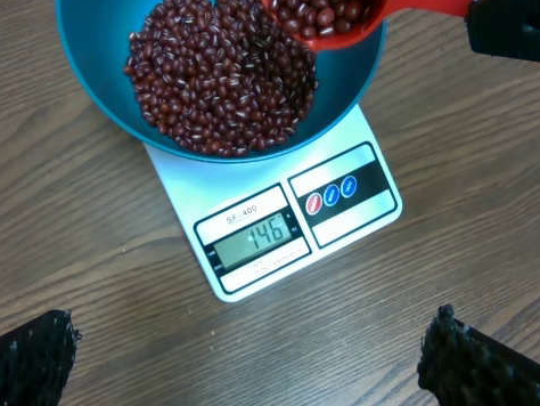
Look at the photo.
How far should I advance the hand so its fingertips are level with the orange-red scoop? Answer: ~9.4cm
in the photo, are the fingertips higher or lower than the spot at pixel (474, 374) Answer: higher
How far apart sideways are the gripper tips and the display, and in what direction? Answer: right 0.2cm
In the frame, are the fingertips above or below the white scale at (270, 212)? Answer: below
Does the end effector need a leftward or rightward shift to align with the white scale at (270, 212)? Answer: right
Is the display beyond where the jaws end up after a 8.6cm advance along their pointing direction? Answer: yes
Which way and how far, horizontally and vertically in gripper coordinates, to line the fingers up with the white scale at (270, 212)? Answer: right 1.1cm, then down 4.9cm
